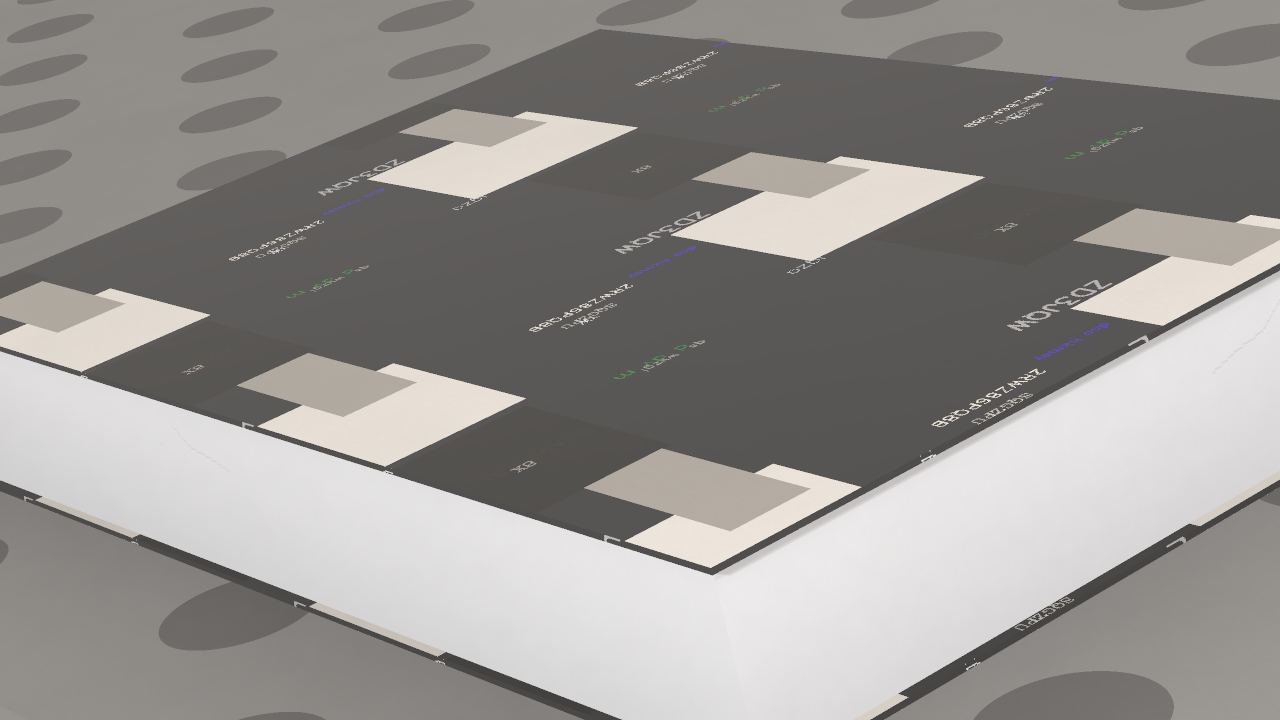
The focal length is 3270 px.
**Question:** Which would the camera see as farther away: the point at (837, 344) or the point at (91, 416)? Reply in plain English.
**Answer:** The point at (91, 416) is deeper.

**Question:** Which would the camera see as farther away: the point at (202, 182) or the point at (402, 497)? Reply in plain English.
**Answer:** The point at (202, 182) is deeper.

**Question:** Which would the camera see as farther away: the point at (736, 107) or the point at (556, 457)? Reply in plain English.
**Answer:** The point at (736, 107) is deeper.

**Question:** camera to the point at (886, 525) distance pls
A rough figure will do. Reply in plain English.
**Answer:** Estimated at 405 millimetres.

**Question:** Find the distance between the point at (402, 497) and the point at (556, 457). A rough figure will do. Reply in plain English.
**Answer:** 26 millimetres

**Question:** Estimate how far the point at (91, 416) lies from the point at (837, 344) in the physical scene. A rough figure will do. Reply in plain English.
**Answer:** Best guess: 137 millimetres.

